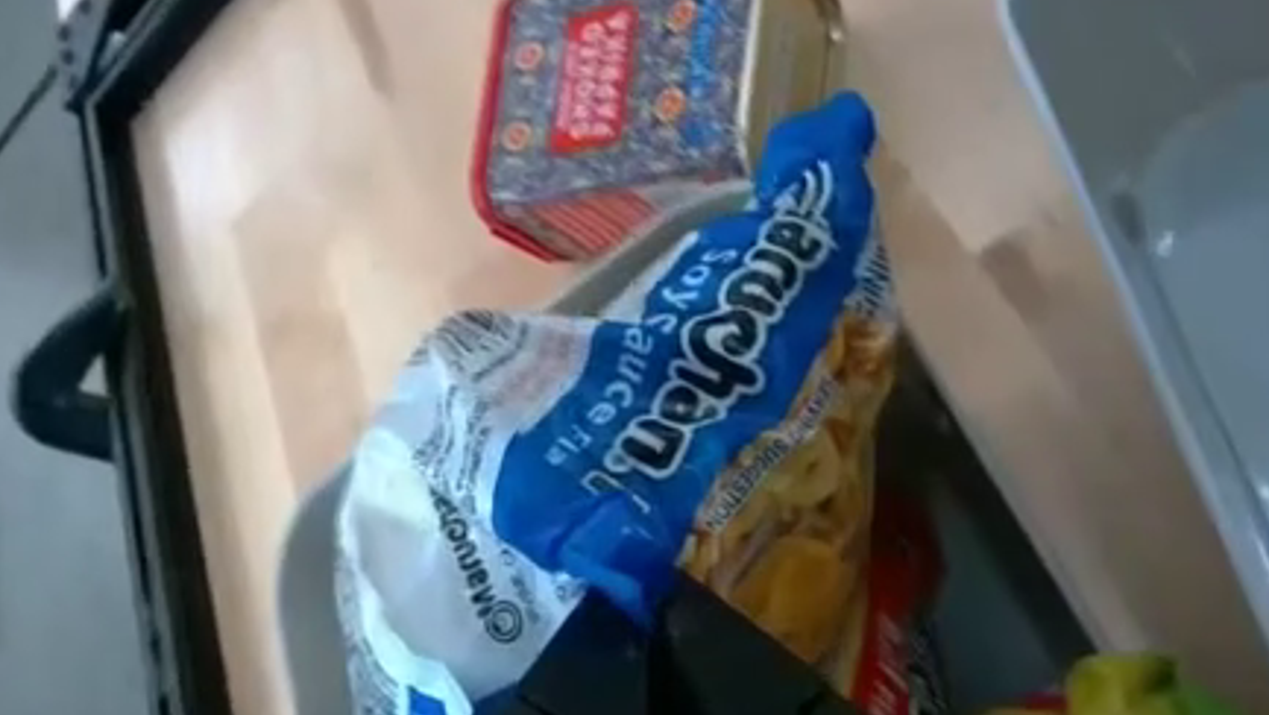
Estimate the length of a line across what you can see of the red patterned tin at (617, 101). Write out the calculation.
Real span ≈ 9.9 cm
Edge pixels: (472, 158), (841, 16)
Span in pixels = √((841 − 472)² + (158 − 16)²) = 395 px
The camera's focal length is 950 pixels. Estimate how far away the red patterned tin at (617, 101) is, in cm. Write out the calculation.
Depth = focal length × real span ÷ span in pixels = 950 × 9.9 ÷ 395 = 23.8 cm
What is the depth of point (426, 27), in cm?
34.6
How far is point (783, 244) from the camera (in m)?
0.124
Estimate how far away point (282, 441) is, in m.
0.344
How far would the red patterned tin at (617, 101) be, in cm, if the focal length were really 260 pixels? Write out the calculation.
Depth = focal length × real span ÷ span in pixels = 260 × 9.9 ÷ 395 = 6.5 cm
